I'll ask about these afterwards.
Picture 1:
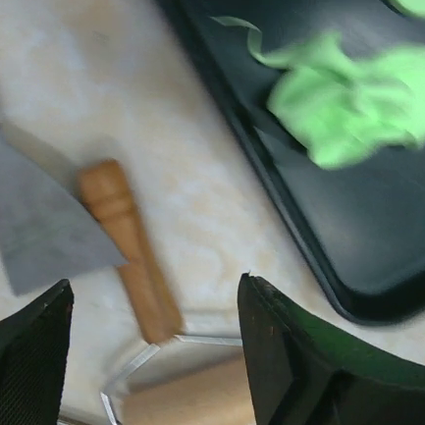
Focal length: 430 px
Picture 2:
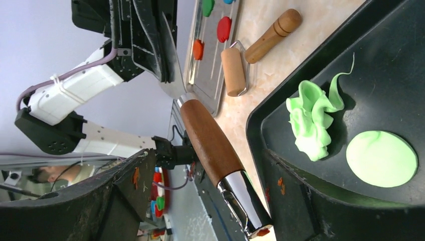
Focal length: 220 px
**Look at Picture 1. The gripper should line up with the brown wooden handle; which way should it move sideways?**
left

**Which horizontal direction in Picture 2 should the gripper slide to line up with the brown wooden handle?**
right

